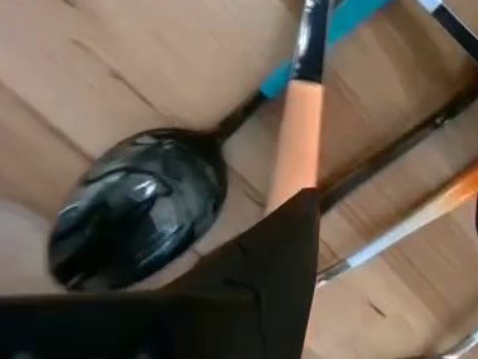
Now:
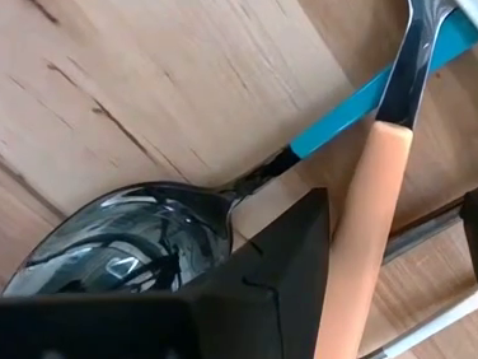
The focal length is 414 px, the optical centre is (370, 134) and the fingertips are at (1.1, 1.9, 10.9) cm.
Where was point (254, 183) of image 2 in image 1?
[237, 122]
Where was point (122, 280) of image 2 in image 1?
[141, 202]
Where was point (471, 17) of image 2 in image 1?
out of view
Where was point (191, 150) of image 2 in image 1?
[185, 101]
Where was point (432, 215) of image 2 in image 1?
[393, 146]
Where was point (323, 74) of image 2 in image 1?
[282, 26]
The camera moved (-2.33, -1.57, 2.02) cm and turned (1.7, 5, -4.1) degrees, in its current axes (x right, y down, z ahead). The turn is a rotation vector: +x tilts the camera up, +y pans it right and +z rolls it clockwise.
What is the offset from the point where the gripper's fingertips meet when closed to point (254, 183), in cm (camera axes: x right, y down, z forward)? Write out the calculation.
In image 1: (237, 122)
Lens distortion: small
Without the rotation = (237, 122) rotated by (-1.7, -5, 4.1) degrees = (197, 123)
Parallax in y = 123 − 183 = -60 px
Pixels from centre = 123 − 134 = -11 px
Depth = (focal length × move down − pixels from centre × move ahead) / parallax = (414 × (-1.57) − (-11) × 2.02) / (-60) = (-649.98 − (-22.22)) / (-60) = -627.76 / (-60) = 10.5 cm
Right of the camera = (x − centre x) × depth / focal length = (254 − 370) × 10.5 / 414 = -2.9 cm
Down from the camera = (y − centre y) × depth / focal length = (183 − 134) × 10.5 / 414 = 1.2 cm
From the fingertips = (right, down, depth) − fingertips = (-2.9, 1.2, 10.5) − (1.1, 1.9, 10.9) = (-4.0, -0.7, -0.4) cm
Would the fingertips close on that exact spot? maybe
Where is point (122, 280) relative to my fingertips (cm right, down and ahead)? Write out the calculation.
In image 1: (141, 202)
Lens distortion: small
Without the rotation = (141, 202) rotated by (-1.7, -5, 4.1) degrees = (85, 200)
Parallax in y = 200 − 280 = -80 px
Pixels from centre = 200 − 134 = 66 px
Depth = (focal length × move down − pixels from centre × move ahead) / parallax = (414 × (-1.57) − 66 × 2.02) / (-80) = (-649.98 − 133.32) / (-80) = -783.3 / (-80) = 9.8 cm
Right of the camera = (x − centre x) × depth / focal length = (122 − 370) × 9.8 / 414 = -5.9 cm
Down from the camera = (y − centre y) × depth / focal length = (280 − 134) × 9.8 / 414 = 3.5 cm
From the fingertips = (right, down, depth) − fingertips = (-5.9, 3.5, 9.8) − (1.1, 1.9, 10.9) = (-7.0, 1.6, -1.1) cm
Would the fingertips close on that exact spot? no
